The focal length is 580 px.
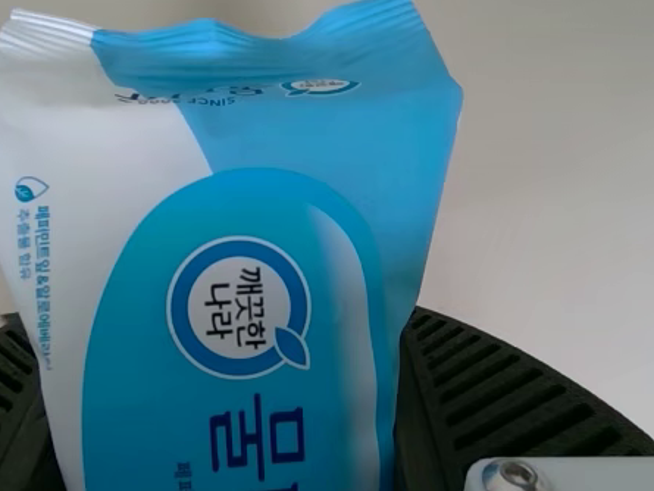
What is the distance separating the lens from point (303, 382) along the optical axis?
0.287 ft

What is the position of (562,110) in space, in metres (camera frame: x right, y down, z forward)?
(0.079, -0.046, 0.203)

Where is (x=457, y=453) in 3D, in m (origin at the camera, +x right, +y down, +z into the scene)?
(0.018, 0.028, 0.078)

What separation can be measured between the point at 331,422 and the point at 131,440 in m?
0.03

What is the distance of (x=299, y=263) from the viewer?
0.09 metres

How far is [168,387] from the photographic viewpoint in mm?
84

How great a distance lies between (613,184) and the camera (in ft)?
0.69

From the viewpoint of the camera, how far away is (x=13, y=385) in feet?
0.29

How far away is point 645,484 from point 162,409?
0.207ft

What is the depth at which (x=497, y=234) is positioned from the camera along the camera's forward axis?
0.20 m

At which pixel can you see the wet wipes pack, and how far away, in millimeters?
(235,263), 86 millimeters

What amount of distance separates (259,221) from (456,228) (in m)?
0.12

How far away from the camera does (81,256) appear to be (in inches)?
3.30

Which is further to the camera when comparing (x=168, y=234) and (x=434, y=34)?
(x=434, y=34)

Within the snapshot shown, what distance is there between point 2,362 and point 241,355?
0.04 m

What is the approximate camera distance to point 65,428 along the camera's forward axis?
0.267ft

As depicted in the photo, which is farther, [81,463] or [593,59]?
[593,59]

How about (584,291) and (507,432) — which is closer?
(507,432)
